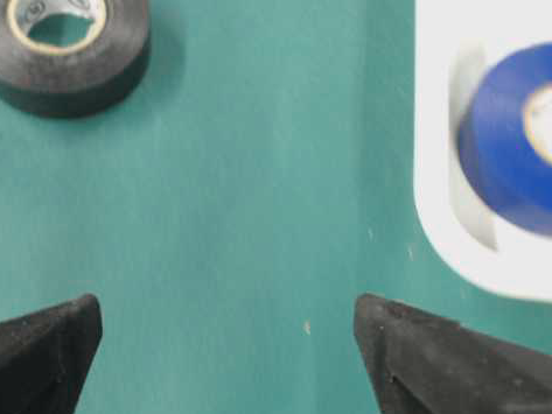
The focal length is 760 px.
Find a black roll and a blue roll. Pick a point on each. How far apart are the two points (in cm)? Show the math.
Black roll: at (76, 81), depth ≈ 27.9 cm
Blue roll: at (532, 139), depth ≈ 28.2 cm
Difference across the image ≈ 17.0 cm
Depth difference = 28.2 − 27.9 = 0.3 cm
Distance = √(difference across the image² + depth difference²) = √(17.0² + 0.3²) = 17.0 cm
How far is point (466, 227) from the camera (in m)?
0.29
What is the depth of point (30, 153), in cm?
28.8
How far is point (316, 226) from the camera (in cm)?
28.5
